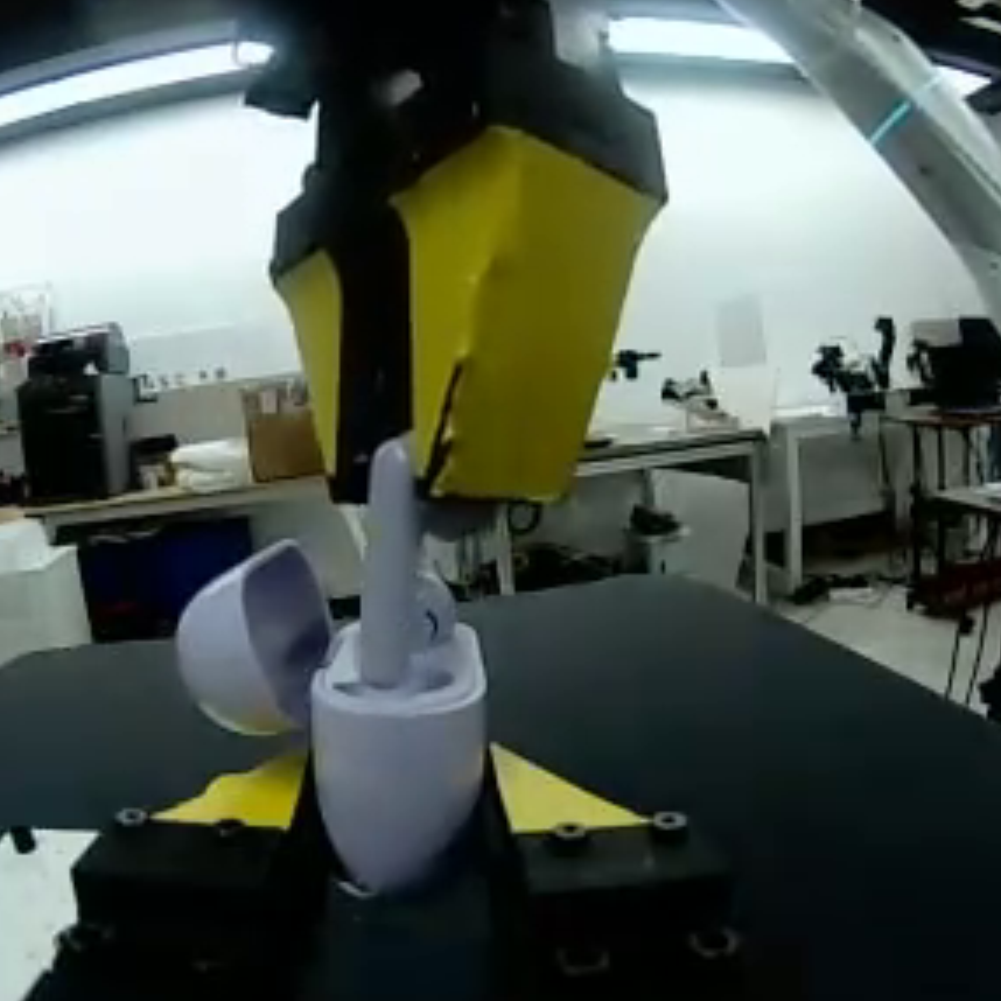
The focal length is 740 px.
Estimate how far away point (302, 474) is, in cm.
249.2
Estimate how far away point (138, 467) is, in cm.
278.2
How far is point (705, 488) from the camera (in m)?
2.932
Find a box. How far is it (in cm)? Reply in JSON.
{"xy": [278, 418], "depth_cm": 244.7}
